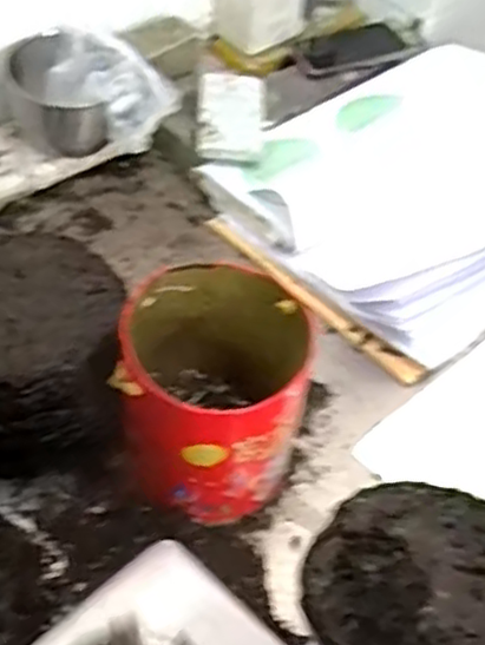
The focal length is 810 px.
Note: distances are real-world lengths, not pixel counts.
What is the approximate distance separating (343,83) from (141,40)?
11.05 inches

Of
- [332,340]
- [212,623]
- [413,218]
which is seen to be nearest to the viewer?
[212,623]

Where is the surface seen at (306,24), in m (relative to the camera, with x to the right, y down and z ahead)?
(0.092, -0.426, 1.262)

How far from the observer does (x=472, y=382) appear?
36.18 inches

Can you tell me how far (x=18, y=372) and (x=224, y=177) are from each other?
456mm

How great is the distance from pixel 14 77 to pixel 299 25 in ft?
1.431

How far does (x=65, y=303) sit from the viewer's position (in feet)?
2.482

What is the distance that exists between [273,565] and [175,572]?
0.713ft

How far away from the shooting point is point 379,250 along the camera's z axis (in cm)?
102.6

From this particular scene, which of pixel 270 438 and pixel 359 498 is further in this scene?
pixel 359 498

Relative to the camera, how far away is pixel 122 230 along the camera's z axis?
103.0 centimetres

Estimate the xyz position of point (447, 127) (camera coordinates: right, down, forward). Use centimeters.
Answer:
(27.5, -25.5, 114.6)

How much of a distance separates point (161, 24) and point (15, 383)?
2.069 feet

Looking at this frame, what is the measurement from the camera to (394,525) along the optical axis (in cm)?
73.8

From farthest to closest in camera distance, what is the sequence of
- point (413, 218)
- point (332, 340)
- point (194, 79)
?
1. point (194, 79)
2. point (413, 218)
3. point (332, 340)

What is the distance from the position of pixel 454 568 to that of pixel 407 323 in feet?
0.975

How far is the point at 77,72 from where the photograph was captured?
1052mm

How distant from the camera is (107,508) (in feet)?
2.452

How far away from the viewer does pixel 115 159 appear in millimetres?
1090

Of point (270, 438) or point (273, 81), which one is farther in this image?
point (273, 81)

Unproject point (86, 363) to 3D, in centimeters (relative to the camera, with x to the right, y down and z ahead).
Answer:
(-13.7, 3.8, 70.9)

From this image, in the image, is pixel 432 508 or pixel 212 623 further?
pixel 432 508

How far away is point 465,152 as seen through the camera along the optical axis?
1.124 metres
